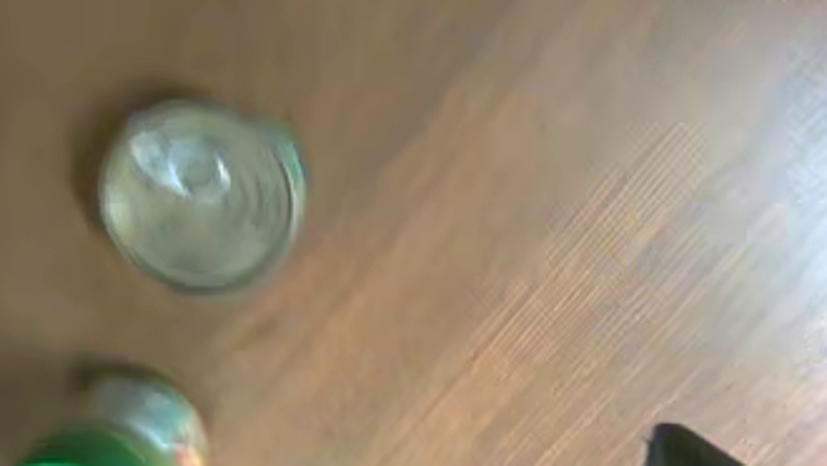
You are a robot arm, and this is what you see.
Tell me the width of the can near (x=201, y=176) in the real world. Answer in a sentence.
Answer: In reality, the can near (x=201, y=176) is 7.9 centimetres wide.
